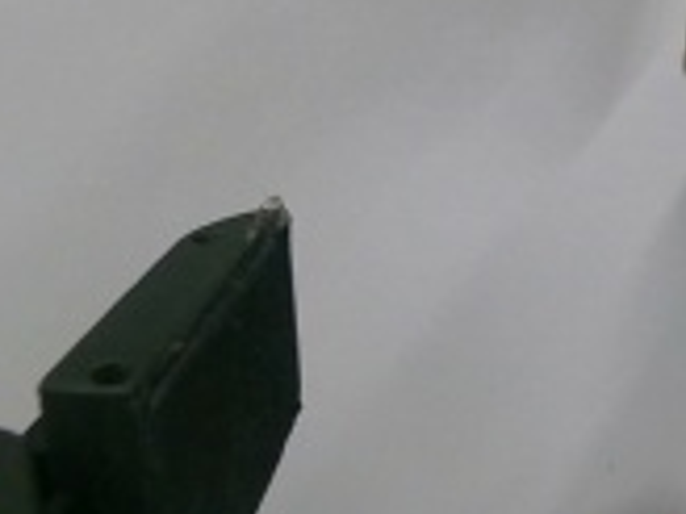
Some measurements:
Query: Estimate the distance from the camera to point x=370, y=453. In inches, please.
Result: Roughly 8.4 inches.
Query: distance camera point x=596, y=382
In inches, please.
Result: Roughly 8.3 inches.
Query: Estimate the true distance between point x=470, y=252 and point x=102, y=60. In inches, please.
Result: Roughly 5.4 inches.
Query: how far away is point x=186, y=382 from the camera in this shot
In inches, please.
Result: Roughly 3.0 inches.
Query: How much distance separates the camera from point x=662, y=273? In inches, please.
Result: Roughly 8.7 inches.
Query: distance between point x=370, y=453 and point x=596, y=382? In inches, please.
Result: Roughly 2.2 inches.
Query: How far from the camera would you say point x=671, y=144 is? In inches, please.
Result: Roughly 9.5 inches.
